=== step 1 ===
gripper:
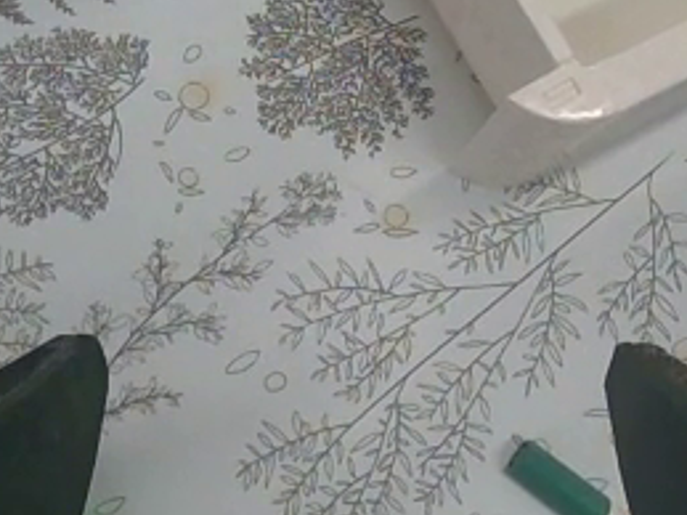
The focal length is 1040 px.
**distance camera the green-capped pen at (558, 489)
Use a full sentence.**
The camera sees the green-capped pen at (558, 489) at a depth of 307 mm.

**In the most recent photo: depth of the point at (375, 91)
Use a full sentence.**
From the look of it, the point at (375, 91) is 327 mm from the camera.

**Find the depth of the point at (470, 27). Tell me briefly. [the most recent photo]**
The depth at the point at (470, 27) is 300 mm.

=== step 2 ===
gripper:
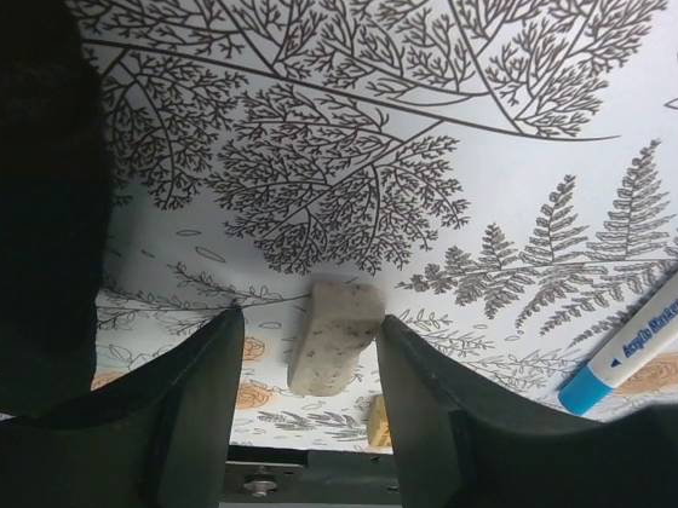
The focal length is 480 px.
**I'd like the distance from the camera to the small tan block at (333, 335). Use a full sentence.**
The small tan block at (333, 335) appears at a camera distance of 140 mm.

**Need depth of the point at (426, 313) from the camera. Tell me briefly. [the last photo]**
The point at (426, 313) is at a depth of 156 mm.

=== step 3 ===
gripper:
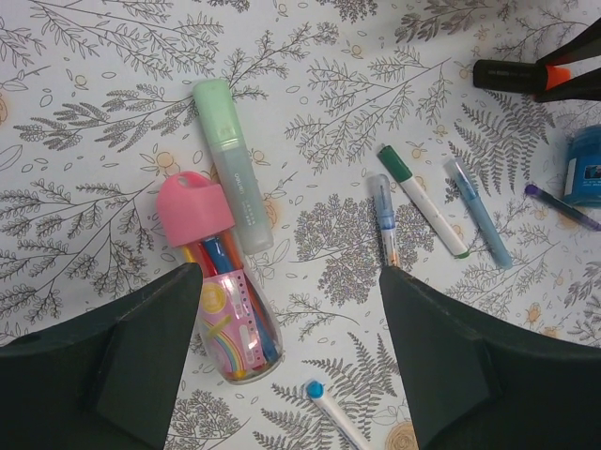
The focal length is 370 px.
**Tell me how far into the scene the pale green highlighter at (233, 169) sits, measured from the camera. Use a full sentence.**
In this image, the depth of the pale green highlighter at (233, 169) is roughly 242 mm.

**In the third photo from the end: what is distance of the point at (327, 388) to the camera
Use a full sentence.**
From the lens, the point at (327, 388) is about 312 mm away.

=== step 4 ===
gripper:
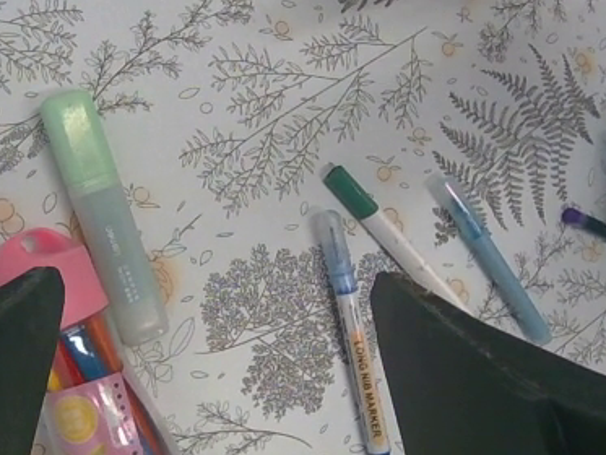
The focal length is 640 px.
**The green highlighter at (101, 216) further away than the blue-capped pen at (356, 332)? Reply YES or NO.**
NO

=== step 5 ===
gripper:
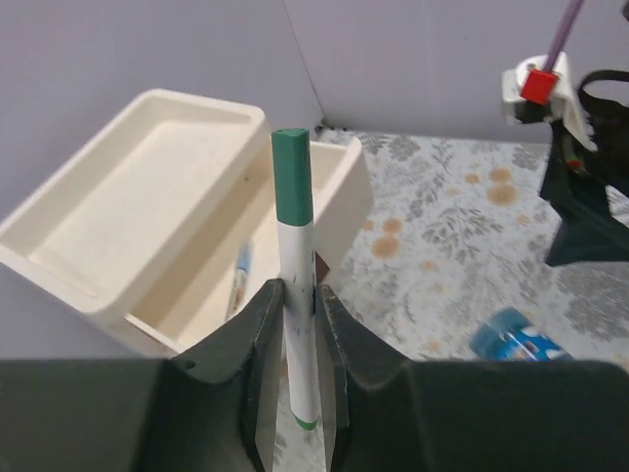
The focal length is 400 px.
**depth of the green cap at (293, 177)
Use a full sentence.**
The green cap at (293, 177) appears at a camera distance of 124 mm.

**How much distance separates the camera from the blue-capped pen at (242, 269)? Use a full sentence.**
The z-distance from the camera to the blue-capped pen at (242, 269) is 421 mm.

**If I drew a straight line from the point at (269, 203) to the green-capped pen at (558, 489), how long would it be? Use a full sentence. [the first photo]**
In the real scene, the point at (269, 203) and the green-capped pen at (558, 489) are separated by 121 mm, point to point.

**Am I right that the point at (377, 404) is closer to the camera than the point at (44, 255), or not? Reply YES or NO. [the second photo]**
NO

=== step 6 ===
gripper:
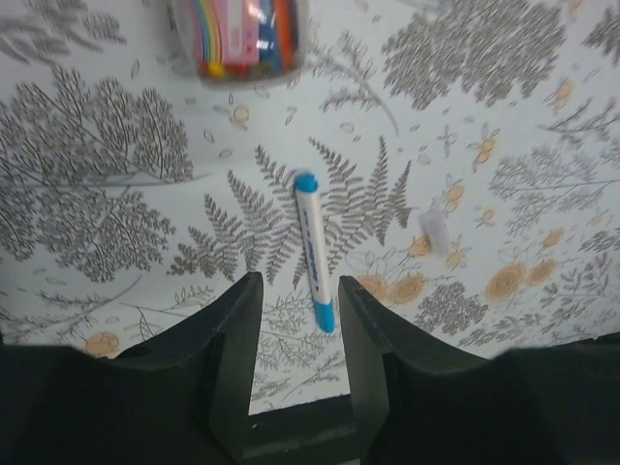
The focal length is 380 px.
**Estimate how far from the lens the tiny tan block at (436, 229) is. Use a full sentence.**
The z-distance from the camera to the tiny tan block at (436, 229) is 265 mm.

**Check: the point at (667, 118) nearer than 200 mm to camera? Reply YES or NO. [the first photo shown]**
NO

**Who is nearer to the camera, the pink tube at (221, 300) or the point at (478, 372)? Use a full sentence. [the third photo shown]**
Looking at the pink tube at (221, 300) and the point at (478, 372), the camera sits closer to the point at (478, 372).

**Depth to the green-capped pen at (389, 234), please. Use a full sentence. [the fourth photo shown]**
The green-capped pen at (389, 234) lies at roughly 350 mm from the camera.

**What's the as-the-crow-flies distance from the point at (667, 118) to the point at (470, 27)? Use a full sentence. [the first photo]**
Taking depth into account, the point at (667, 118) and the point at (470, 27) are 79 mm apart.

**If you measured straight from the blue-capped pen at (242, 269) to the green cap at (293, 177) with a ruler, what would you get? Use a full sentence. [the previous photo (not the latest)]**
From the blue-capped pen at (242, 269) to the green cap at (293, 177) it is 310 mm.

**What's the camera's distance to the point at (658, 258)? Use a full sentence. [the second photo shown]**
The point at (658, 258) appears at a camera distance of 142 mm.

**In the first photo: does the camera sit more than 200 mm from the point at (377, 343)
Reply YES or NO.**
YES

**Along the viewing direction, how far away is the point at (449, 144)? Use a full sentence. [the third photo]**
The photo places the point at (449, 144) at a depth of 322 mm.

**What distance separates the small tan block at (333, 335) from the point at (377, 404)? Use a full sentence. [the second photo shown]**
The point at (377, 404) lies at a distance from the small tan block at (333, 335) of about 77 mm.

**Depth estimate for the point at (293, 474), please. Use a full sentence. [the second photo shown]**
Relative to the camera, the point at (293, 474) sits at a depth of 278 mm.

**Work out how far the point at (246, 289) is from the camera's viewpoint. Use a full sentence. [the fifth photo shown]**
Seen from the camera, the point at (246, 289) lies at a depth of 405 mm.

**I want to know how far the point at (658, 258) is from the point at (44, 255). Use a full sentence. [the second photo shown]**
A straight line from the point at (658, 258) to the point at (44, 255) would be 160 mm long.

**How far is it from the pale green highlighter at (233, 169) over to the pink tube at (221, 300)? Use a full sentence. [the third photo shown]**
The Euclidean distance from the pale green highlighter at (233, 169) to the pink tube at (221, 300) measures 85 mm.

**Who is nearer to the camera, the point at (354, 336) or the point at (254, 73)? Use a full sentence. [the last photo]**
Of the two, the point at (354, 336) and the point at (254, 73), the one nearest the camera is the point at (354, 336).

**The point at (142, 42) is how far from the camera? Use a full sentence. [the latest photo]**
The point at (142, 42) has a depth from the camera of 157 mm.

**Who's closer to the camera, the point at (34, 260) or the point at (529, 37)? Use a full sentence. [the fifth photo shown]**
The nearer to the camera, of the point at (34, 260) and the point at (529, 37), is the point at (34, 260).

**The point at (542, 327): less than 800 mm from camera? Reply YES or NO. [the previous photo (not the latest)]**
YES

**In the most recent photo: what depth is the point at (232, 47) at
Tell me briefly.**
The point at (232, 47) is at a depth of 130 mm.

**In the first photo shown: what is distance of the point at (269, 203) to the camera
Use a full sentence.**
The point at (269, 203) appears at a camera distance of 319 mm.

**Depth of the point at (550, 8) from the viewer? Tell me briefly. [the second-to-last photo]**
The depth at the point at (550, 8) is 520 mm.

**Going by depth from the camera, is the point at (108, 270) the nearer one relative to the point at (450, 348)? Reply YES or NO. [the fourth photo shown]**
NO

